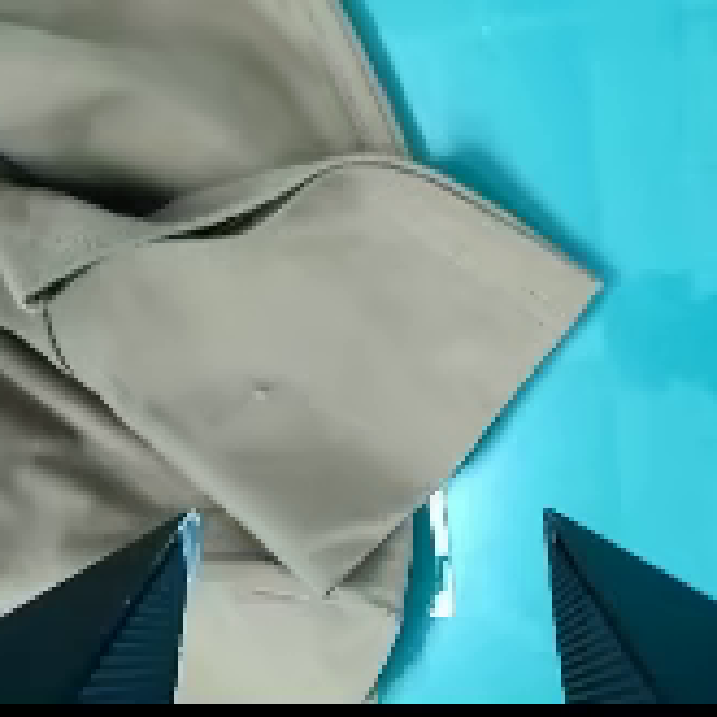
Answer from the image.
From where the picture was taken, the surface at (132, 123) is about 33 centimeters away.
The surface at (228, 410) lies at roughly 34 centimeters from the camera.
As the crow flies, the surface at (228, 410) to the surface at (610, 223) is 14 centimeters.
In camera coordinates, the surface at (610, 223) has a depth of 29 centimeters.
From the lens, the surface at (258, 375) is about 34 centimeters away.
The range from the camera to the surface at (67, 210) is 31 centimeters.
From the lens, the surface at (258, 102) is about 32 centimeters away.
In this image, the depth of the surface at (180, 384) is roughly 34 centimeters.
